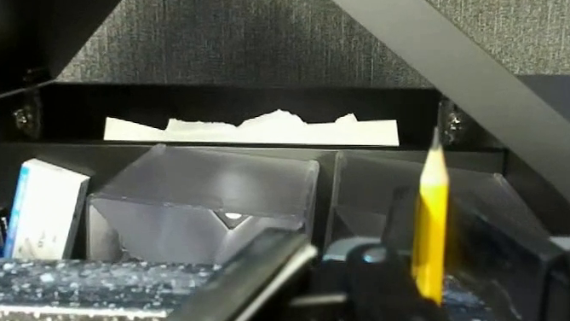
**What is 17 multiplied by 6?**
17 multiplied by 6 is 102.

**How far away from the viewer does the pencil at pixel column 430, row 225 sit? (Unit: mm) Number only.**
137

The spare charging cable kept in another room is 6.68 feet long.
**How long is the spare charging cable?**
The spare charging cable is 6.68 feet long.

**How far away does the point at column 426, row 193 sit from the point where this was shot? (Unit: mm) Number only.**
157

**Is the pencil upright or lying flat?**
The pencil is upright, with its tip pointing up.

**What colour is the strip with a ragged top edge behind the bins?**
The ragged strip is off-white.

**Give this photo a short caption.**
Pencil in front of plastic bins

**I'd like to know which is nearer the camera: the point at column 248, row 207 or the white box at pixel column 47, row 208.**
point at column 248, row 207

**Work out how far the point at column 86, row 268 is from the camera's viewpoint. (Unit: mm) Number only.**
218

